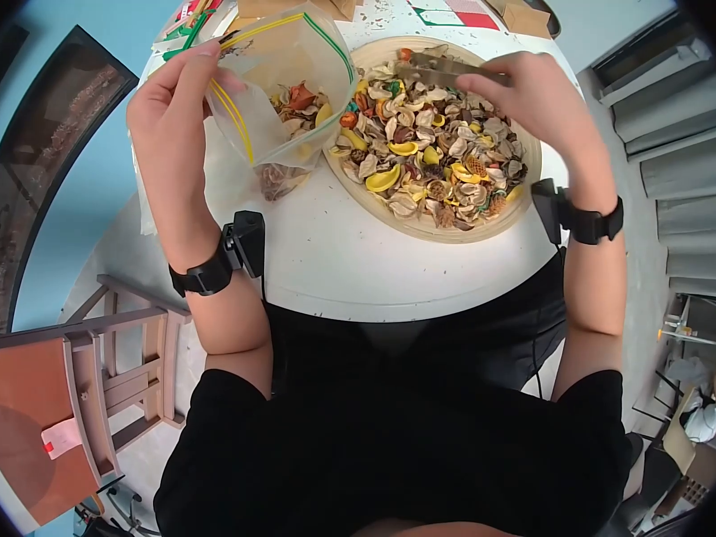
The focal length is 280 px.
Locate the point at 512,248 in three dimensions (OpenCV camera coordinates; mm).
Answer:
(217, -29, 341)

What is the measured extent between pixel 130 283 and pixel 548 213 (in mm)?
1321

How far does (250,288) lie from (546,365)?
0.517 m

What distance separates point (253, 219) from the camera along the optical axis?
0.224m

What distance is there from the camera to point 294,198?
0.318m

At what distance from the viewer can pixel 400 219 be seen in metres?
0.285

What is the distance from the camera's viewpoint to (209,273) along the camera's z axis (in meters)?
0.214

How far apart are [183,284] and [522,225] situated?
41.3cm

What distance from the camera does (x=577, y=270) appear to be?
0.225 meters

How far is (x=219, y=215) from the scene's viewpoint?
0.305m

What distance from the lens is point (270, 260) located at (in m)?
0.320

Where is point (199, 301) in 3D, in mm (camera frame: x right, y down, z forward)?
(-166, 34, 252)

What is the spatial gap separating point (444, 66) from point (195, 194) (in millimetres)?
326

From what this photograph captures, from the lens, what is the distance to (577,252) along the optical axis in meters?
0.217

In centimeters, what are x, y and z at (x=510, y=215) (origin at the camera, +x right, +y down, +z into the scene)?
(18.6, -6.5, 29.2)

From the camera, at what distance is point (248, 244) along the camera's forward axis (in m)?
0.231
